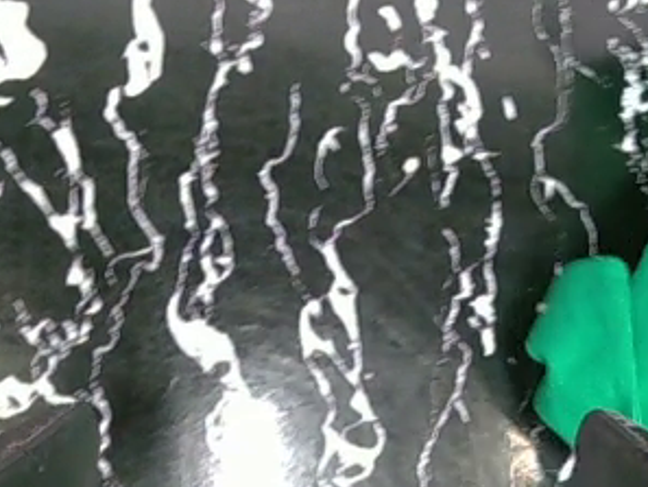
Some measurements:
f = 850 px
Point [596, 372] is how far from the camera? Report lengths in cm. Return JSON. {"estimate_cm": 35.6}
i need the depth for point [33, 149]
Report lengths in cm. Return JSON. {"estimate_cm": 33.6}
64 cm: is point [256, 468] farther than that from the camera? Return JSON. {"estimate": false}
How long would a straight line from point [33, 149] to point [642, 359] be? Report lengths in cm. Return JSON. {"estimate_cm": 26.3}
